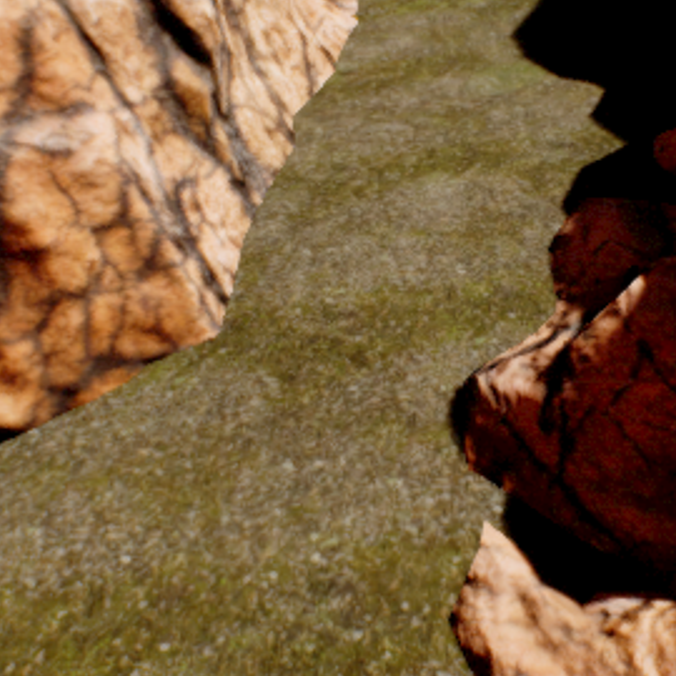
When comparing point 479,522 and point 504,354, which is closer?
point 479,522

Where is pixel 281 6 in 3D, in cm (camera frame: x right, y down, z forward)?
(-84, -519, 1223)

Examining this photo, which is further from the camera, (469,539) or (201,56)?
(201,56)

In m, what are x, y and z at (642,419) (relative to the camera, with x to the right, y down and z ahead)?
(2.47, 0.64, 6.28)

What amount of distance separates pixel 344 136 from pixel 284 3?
2.59 meters

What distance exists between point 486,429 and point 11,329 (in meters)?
4.54

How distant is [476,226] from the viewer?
9.46m

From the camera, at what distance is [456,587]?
622cm

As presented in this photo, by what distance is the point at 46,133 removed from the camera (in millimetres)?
8251

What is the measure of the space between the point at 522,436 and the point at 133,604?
3276 millimetres

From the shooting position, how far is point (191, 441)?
25.6 feet

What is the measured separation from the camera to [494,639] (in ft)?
18.9

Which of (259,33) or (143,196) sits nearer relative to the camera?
(143,196)

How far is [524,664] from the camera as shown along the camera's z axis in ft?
18.3

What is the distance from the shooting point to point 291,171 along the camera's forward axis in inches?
435

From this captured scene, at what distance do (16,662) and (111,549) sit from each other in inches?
37.9

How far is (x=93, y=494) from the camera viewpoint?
757cm

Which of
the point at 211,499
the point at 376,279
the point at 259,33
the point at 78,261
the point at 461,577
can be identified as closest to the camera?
the point at 461,577

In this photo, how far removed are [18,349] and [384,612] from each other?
431 cm

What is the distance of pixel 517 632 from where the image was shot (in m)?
5.75

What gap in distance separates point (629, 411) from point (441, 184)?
4.82 metres

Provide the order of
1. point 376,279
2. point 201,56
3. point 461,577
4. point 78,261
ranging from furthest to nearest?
point 201,56, point 376,279, point 78,261, point 461,577

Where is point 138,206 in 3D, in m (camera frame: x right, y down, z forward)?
(-1.97, -1.40, 8.52)
